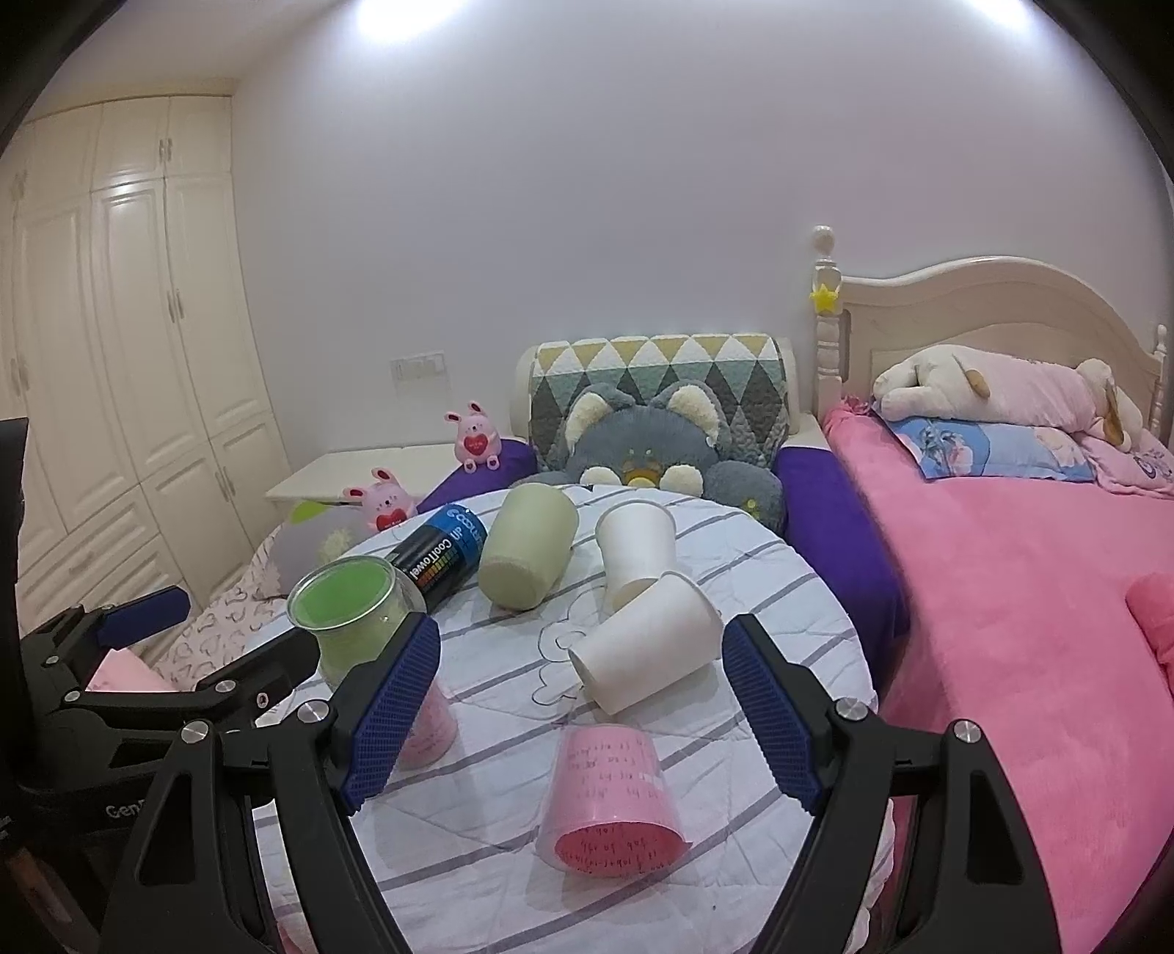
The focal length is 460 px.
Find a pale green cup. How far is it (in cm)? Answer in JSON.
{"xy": [525, 555], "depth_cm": 36.7}
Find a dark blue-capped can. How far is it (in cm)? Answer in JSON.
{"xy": [441, 558], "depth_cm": 39.1}
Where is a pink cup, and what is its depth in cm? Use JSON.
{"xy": [610, 800], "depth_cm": 16.7}
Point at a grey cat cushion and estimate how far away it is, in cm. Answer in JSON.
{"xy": [646, 456], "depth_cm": 96.9}
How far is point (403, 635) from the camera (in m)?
0.100
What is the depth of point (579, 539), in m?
0.466
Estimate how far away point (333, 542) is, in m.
1.123
